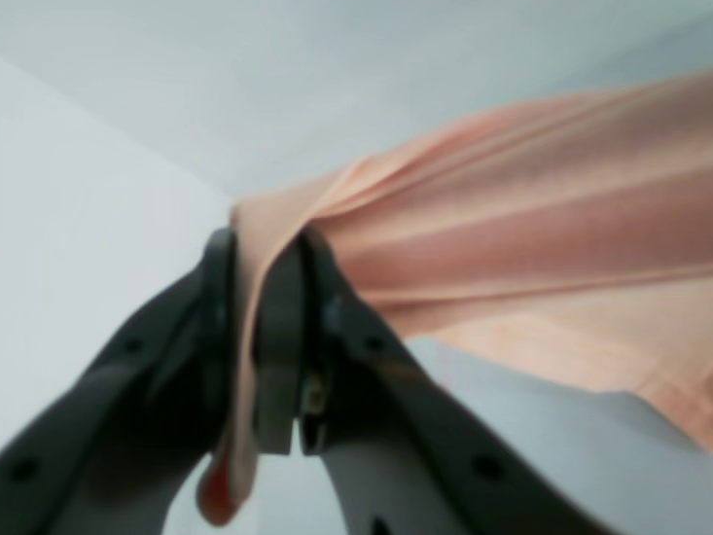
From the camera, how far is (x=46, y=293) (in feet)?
1.503

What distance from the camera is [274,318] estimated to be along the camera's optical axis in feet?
0.304

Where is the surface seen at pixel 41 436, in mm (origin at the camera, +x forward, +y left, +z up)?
(60, 39, -21)

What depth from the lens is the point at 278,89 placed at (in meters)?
0.578

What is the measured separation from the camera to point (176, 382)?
0.263 ft

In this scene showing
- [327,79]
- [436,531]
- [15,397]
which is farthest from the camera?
[327,79]

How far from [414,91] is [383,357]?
56.6cm

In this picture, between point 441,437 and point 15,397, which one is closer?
point 441,437

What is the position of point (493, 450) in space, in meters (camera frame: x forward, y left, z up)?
(0.068, -0.016, -0.023)

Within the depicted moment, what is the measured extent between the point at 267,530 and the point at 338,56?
1.613 ft

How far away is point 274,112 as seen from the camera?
1.977 feet

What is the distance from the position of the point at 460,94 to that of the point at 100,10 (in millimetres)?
382

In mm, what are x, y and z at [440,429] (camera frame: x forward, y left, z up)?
(70, -10, -21)

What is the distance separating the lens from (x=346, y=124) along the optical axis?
24.88 inches

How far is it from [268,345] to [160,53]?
1.701ft

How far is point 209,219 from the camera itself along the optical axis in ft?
2.151

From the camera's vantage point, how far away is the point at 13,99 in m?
0.481

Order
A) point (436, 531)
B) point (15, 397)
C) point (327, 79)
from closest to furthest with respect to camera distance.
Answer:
point (436, 531)
point (15, 397)
point (327, 79)

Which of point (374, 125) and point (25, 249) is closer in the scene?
point (25, 249)

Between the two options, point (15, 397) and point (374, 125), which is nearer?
point (15, 397)

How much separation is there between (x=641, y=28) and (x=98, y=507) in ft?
2.167

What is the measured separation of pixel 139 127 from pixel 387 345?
590 mm

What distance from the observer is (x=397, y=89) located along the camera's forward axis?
60.2 centimetres
